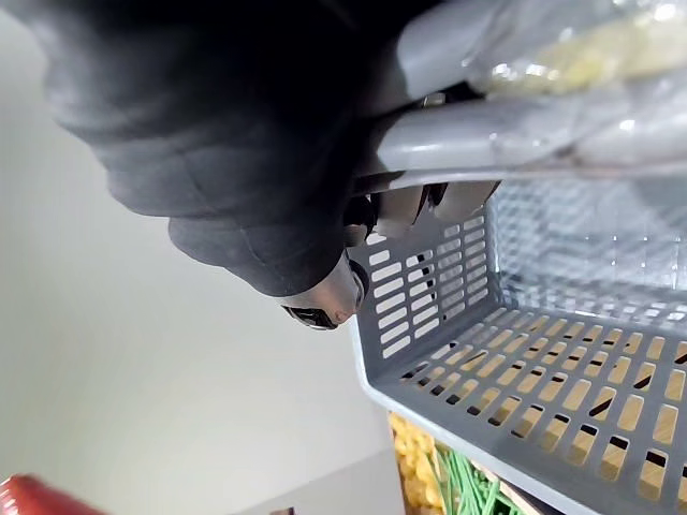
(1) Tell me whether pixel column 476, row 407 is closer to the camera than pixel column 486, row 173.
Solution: no
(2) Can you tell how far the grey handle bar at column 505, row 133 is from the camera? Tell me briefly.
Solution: 5.7 cm from the camera.
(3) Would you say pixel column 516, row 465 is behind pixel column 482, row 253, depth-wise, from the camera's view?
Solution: no
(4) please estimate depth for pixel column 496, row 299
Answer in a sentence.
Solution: That's 38.4 cm.
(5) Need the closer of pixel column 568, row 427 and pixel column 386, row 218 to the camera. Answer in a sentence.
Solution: Pretty sure it's pixel column 386, row 218.
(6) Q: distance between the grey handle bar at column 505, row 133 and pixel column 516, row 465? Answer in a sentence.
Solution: The distance is about 22.4 cm.
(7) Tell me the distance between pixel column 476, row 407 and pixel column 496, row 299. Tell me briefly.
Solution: Straight line: 17.2 cm.
